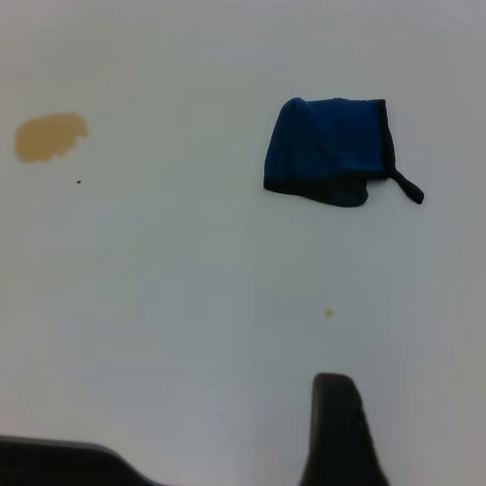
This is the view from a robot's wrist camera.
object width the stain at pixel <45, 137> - 7.2 cm
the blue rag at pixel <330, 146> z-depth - 60.3 cm
